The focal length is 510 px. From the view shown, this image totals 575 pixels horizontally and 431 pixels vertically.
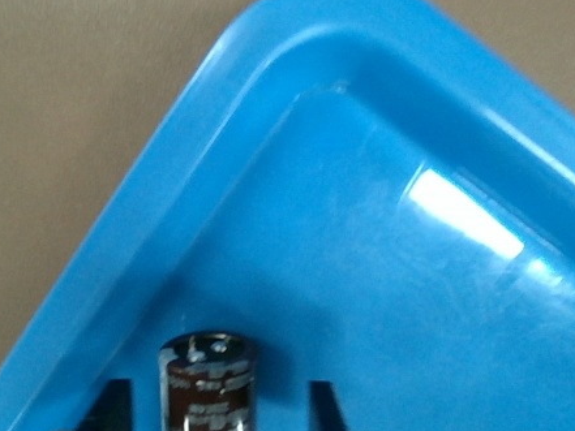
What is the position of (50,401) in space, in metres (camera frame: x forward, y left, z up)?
(0.141, 0.070, -0.055)

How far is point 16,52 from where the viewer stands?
0.493 ft

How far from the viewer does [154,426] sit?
16.6 cm

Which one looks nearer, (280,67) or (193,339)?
(280,67)

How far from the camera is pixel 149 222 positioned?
126 millimetres

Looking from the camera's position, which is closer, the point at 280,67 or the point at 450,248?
the point at 280,67

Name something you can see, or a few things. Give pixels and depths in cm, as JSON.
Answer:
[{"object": "capacitor", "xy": [210, 421], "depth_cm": 13.5}]

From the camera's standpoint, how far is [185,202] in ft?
0.433

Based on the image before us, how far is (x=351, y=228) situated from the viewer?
15.6cm

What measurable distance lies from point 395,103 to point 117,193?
0.078m

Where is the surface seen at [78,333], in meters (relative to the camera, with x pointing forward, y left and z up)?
(0.131, 0.056, -0.032)

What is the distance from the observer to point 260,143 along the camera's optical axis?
150 mm

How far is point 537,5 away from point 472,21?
1.8 cm

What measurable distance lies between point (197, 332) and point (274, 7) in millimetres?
97

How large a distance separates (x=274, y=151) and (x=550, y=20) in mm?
87

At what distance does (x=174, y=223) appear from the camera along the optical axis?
0.134 meters

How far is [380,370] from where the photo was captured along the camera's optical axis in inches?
6.46
